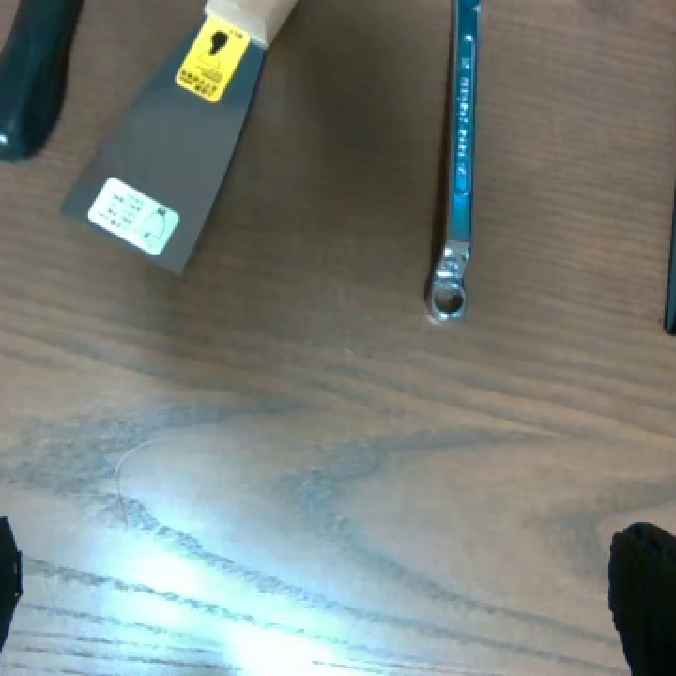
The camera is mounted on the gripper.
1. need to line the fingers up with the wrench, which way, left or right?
Right.
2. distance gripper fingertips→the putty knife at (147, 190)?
About 17.1 cm.
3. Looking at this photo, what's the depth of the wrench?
It's roughly 23.9 cm from the lens.
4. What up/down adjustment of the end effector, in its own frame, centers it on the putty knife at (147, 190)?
Move the gripper 2.2 cm up.
